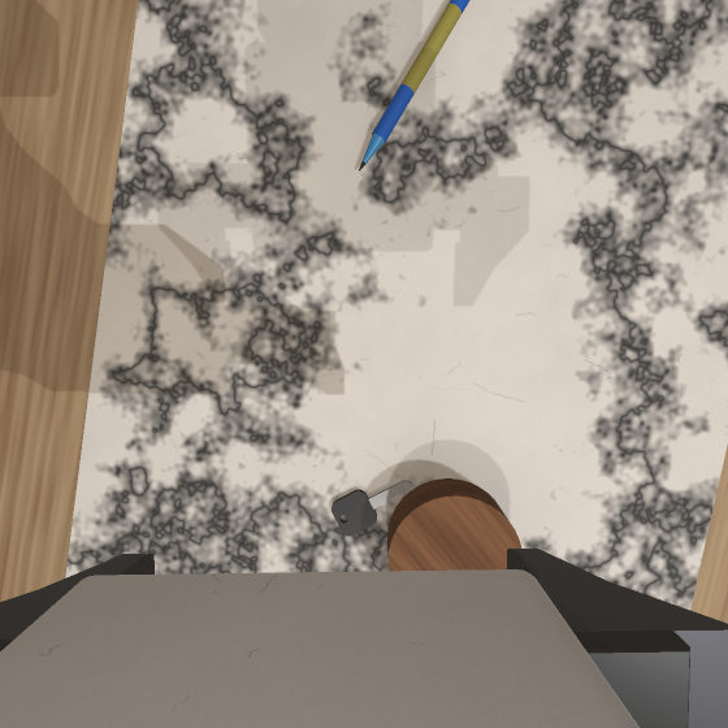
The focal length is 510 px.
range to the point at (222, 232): 248 mm
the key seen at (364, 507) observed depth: 251 mm
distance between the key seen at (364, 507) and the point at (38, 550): 172 mm
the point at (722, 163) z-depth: 238 mm
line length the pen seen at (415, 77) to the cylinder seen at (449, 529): 206 mm
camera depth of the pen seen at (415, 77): 232 mm
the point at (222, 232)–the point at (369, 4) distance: 127 mm
